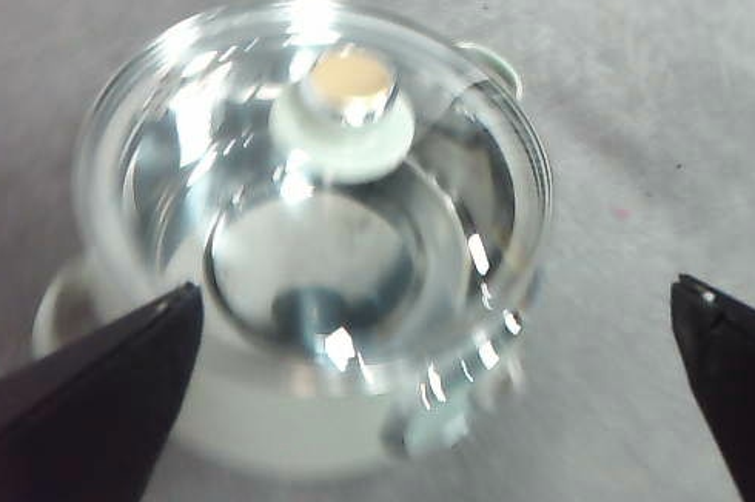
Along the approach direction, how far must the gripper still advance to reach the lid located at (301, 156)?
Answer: Projected onto the approach axis, the distance from the fingertips to the lid located at (301, 156) comes to 19.4 cm.
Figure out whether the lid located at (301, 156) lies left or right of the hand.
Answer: Relative to the gripper, the lid located at (301, 156) is on the left.
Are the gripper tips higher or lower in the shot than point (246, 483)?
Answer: In the shot, the gripper tips appear higher than point (246, 483).
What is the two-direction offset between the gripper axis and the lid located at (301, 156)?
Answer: The in-plane displacement from the gripper axis to the lid located at (301, 156) amounts to 6.4 cm left and 4.1 cm down.
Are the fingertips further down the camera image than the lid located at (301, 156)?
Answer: Yes.
